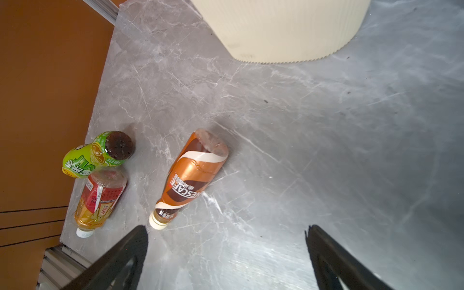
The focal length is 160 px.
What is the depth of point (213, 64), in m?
0.307
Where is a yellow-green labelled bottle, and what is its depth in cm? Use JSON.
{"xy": [112, 148], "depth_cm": 30.7}
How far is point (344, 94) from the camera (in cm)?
19.8
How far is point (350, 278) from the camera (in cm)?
6.2
